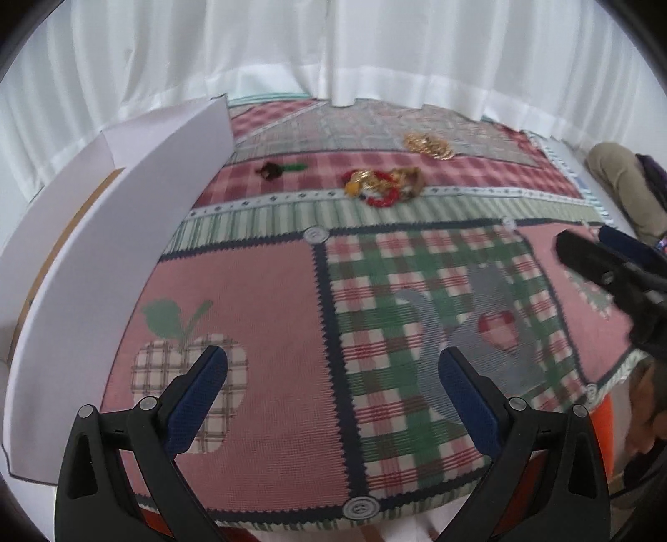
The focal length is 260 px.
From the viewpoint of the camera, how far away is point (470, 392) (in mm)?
73

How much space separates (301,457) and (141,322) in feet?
0.577

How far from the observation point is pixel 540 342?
6.87 inches

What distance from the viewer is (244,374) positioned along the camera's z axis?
16.6 cm

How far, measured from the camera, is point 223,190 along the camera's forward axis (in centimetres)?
28.5

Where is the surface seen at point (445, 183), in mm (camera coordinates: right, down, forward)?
(151, -122, 300)

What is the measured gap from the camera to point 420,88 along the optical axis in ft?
1.412

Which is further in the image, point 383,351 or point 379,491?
point 383,351

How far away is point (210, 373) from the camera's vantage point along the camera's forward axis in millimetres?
88

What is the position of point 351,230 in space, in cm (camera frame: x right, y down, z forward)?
(1.9, -4.4, 24.5)

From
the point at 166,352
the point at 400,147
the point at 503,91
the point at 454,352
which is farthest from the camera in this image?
the point at 503,91

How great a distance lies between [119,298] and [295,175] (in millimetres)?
241

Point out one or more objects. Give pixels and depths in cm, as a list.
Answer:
- patchwork cloth (271,333): 18.5 cm
- white box (124,233): 16.8 cm

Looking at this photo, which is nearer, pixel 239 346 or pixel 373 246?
pixel 239 346

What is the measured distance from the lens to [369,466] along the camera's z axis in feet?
0.417

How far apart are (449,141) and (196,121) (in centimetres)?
40.5

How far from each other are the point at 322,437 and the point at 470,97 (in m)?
0.681

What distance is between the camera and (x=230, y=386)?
0.160m
